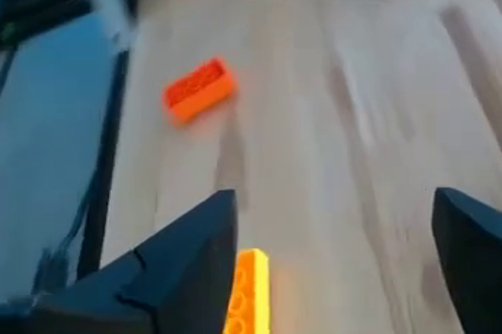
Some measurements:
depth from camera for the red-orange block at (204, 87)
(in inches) 16 inches from the camera.
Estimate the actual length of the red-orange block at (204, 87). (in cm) It's 6 centimetres long.
